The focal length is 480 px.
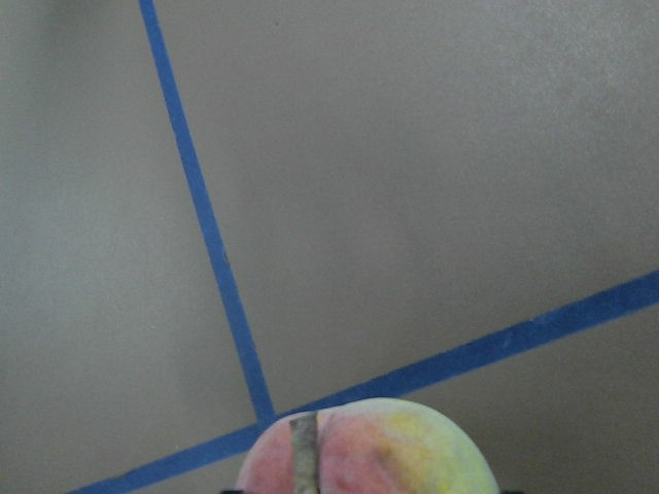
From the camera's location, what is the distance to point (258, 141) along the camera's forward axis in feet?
0.780

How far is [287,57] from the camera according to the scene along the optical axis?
0.782 feet

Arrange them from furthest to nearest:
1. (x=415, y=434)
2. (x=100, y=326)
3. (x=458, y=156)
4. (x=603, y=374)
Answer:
1. (x=100, y=326)
2. (x=458, y=156)
3. (x=603, y=374)
4. (x=415, y=434)

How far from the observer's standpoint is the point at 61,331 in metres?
0.277

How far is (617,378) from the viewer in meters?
0.158

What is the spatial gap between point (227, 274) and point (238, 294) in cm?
1.3

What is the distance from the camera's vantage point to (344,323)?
0.665 ft

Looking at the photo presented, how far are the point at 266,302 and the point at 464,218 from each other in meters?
0.097

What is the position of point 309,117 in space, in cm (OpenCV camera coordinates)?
(-1.0, -6.1, 22.7)

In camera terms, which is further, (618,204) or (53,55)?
(53,55)

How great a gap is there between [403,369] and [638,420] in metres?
0.080

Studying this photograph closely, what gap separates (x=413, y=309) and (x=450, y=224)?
3.7 cm

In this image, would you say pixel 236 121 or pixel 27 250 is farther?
pixel 27 250

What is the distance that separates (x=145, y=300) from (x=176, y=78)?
12.5cm

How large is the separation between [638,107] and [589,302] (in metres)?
0.071

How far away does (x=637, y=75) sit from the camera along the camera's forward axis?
0.170m

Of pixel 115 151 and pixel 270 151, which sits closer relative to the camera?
pixel 270 151

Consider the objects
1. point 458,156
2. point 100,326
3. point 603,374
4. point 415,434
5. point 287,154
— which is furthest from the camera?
point 100,326

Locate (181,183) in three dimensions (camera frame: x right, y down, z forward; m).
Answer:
(-0.080, -0.033, 0.255)

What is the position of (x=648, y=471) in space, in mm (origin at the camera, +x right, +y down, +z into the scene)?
(101, 72, 150)

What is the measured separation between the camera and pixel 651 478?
150mm

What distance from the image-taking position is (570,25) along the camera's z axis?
0.599ft

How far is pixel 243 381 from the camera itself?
0.220 meters
